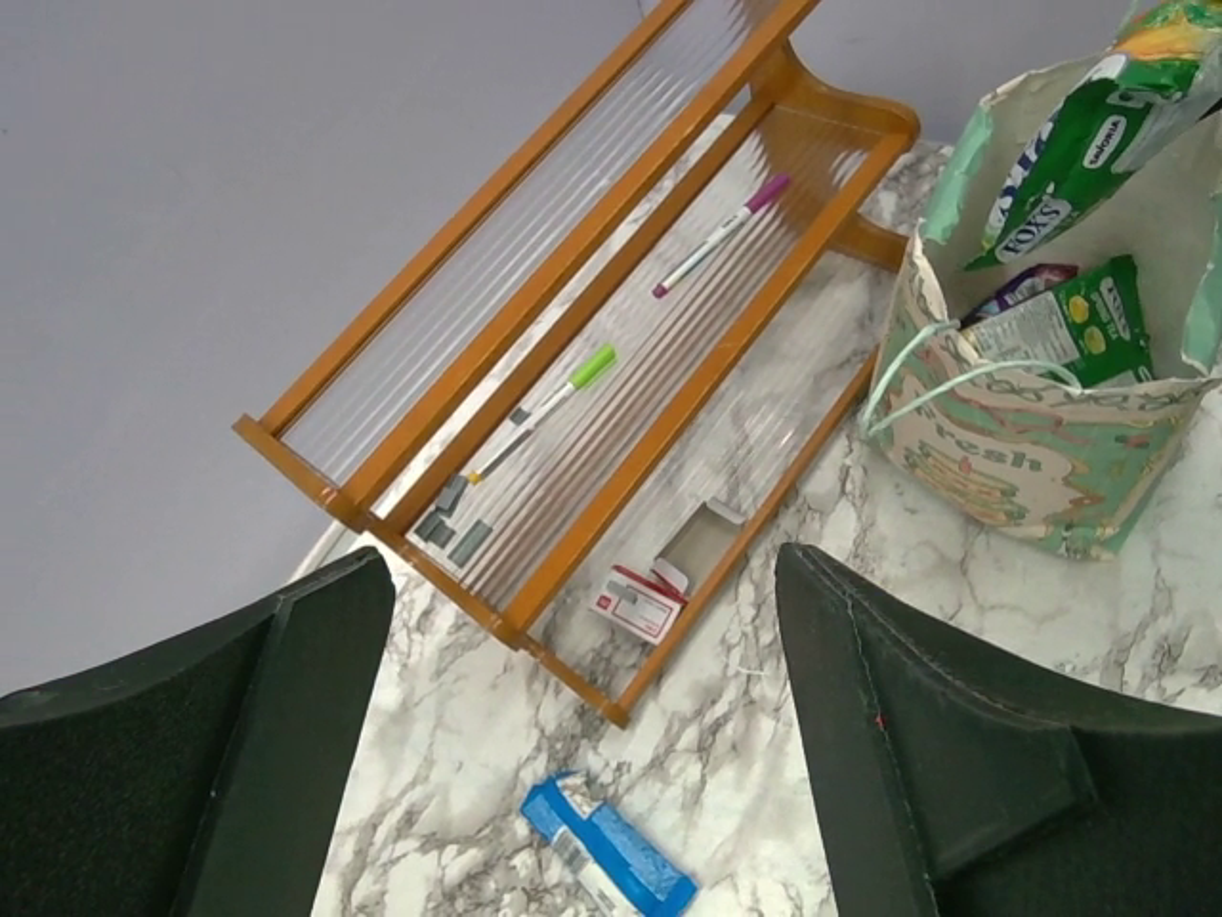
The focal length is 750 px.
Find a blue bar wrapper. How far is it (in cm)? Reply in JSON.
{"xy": [613, 860], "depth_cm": 51.1}
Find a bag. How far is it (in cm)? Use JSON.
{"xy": [1054, 463], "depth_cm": 42.9}
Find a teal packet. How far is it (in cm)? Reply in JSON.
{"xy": [1156, 85], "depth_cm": 28.0}
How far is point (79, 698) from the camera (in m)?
0.074
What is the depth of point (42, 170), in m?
0.471
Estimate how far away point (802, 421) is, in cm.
65.6
